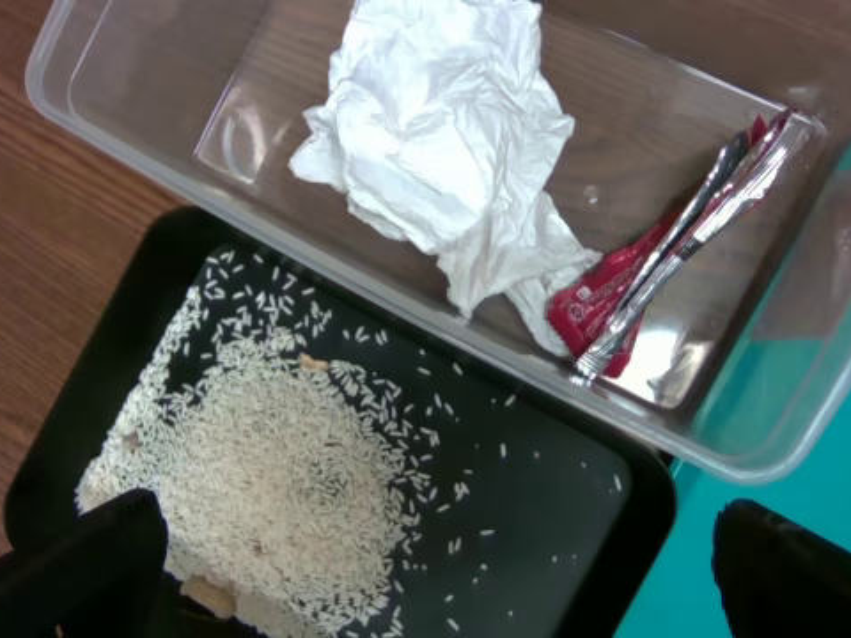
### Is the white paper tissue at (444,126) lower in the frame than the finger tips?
no

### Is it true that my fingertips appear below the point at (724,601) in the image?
no

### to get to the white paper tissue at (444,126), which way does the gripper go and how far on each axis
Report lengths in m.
right 0.001 m / up 0.036 m / forward 0.209 m

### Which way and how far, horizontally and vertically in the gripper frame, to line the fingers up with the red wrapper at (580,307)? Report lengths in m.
right 0.063 m / down 0.039 m

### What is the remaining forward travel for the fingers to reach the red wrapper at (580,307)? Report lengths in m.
0.170 m

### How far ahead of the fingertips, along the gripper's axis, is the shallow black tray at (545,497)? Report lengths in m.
0.143 m

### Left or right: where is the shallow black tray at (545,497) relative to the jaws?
right

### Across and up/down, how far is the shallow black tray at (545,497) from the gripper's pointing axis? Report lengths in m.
right 0.050 m / down 0.128 m

